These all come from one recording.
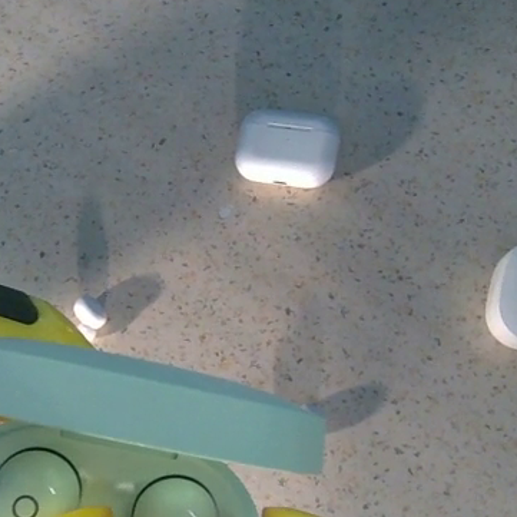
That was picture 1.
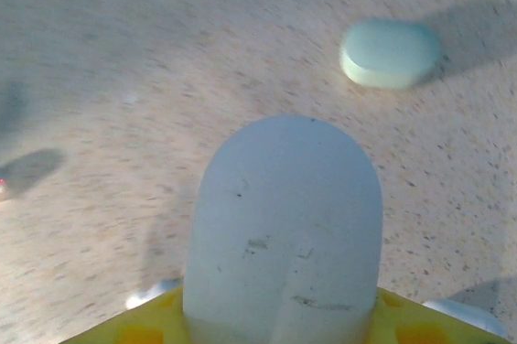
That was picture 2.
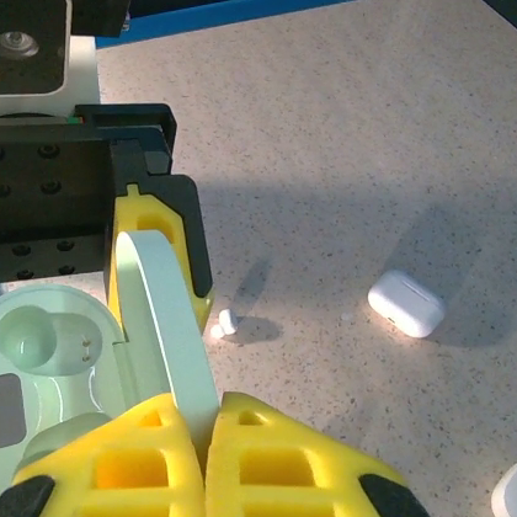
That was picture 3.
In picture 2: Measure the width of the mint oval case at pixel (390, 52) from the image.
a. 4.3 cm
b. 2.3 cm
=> a
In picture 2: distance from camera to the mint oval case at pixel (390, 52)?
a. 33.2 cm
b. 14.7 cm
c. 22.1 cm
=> c
